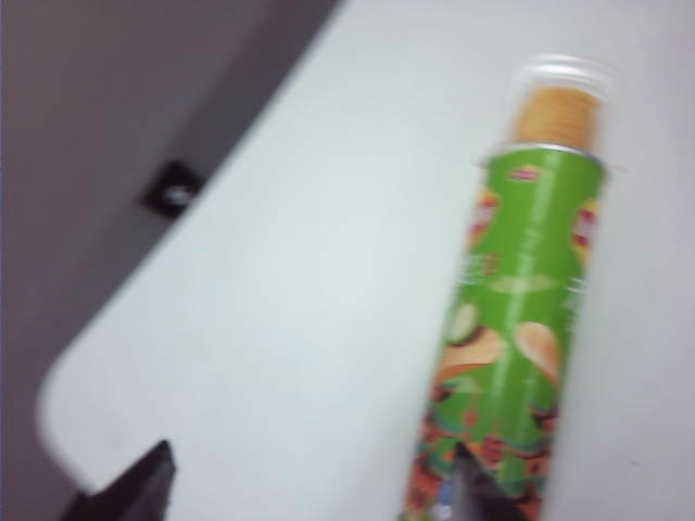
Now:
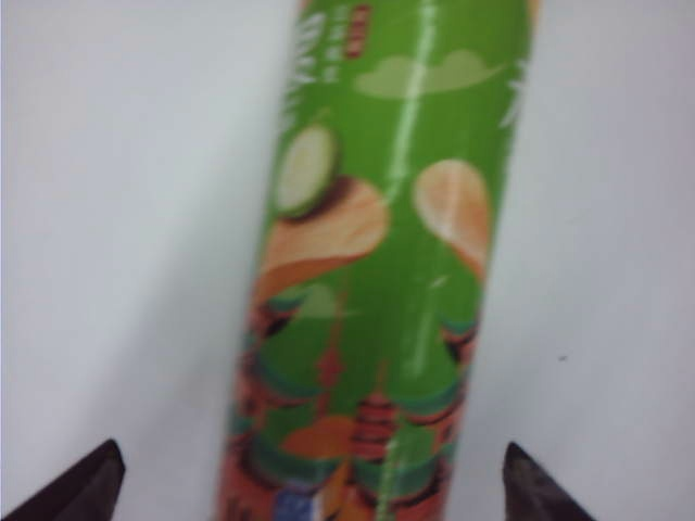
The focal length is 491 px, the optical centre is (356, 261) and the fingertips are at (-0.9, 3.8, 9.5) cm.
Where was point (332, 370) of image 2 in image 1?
[471, 419]
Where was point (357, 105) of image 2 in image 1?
[489, 295]
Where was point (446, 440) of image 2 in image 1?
[535, 473]
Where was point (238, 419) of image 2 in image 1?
[421, 445]
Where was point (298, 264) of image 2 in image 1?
[457, 366]
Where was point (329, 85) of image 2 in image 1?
[476, 285]
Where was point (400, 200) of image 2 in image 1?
[509, 339]
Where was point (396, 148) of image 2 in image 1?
[508, 315]
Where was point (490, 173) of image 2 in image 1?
[558, 330]
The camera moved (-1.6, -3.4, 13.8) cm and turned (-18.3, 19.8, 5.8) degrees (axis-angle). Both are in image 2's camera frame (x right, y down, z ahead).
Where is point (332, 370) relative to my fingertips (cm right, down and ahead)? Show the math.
In image 1: (471, 419)
Lens distortion: small
Corrected for the turn = (471, 419) rotated by (18.3, -19.8, -5.8) degrees = (303, 251)
Shift in y = 251 - 370 = -119 px
Pixels from centre = 251 - 261 = -10 px
Depth = (focal length · move down - pixels from centre · move ahead) / shift = (491 · (-3.4) - (-10) · 13.8) / (-119) = (-1669.4 - (-138)) / (-119) = -1531.4 / (-119) = 12.9 cm
Right of the camera = (x - centre x) · depth / focal length = (332 - 356) · 12.9 / 491 = -0.6 cm
Down from the camera = (y - centre y) · depth / focal length = (370 - 261) · 12.9 / 491 = 2.9 cm
Offset = (right, down, depth) - fingertips = (-0.6, 2.9, 12.9) - (-0.9, 3.8, 9.5) = (0.3, -0.9, 3.4) cm
Is that point where the fingertips would close? no
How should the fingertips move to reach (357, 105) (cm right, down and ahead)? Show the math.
In image 1: (489, 295)
Lens distortion: too large to triangulate
Depth by eye ≈ 12.3 cm
Right of the camera = (x - centre x) · depth / focal length = (357 - 356) · 12.3 / 491 = 0.0 cm
Down from the camera = (y - centre y) · depth / focal length = (105 - 261) · 12.3 / 491 = -3.9 cm
Offset = (right, down, depth) - fingertips = (0.0, -3.9, 12.3) - (-0.9, 3.8, 9.5) = (0.9, -7.7, 2.8) cm
Is that point where the fingertips would close? no
